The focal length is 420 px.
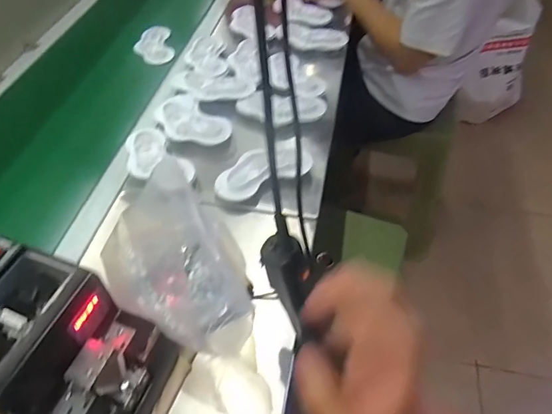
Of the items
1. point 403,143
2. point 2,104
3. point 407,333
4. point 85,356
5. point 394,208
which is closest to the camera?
point 407,333

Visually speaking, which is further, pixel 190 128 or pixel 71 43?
pixel 71 43

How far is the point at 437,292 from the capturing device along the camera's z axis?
4.986 feet

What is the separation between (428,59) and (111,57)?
691 mm

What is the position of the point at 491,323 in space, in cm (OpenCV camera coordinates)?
(72.3, 39.0, 146.0)

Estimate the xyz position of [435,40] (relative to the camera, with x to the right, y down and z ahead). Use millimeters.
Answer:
(334, -348, 904)

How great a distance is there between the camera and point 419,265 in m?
1.538

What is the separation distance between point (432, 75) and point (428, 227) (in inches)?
24.88

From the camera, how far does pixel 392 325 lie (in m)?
0.273

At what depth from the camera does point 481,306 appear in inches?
57.74

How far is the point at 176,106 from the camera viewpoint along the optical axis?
2.424 feet

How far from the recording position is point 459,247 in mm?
1436

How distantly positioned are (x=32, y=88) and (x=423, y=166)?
110.0 centimetres

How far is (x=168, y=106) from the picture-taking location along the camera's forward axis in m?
0.740

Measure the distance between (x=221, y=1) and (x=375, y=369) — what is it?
1.068 m

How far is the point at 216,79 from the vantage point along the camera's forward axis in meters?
0.795

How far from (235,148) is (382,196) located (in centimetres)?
98.7

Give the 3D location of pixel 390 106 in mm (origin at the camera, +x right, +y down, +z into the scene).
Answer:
(304, -267, 1144)

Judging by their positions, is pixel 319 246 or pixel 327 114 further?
pixel 319 246

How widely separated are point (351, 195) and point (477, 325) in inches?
25.13

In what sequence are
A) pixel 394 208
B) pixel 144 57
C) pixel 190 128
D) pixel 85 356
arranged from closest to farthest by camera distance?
pixel 85 356
pixel 190 128
pixel 144 57
pixel 394 208

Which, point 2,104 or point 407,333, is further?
point 2,104

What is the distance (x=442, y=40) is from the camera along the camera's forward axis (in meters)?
0.902
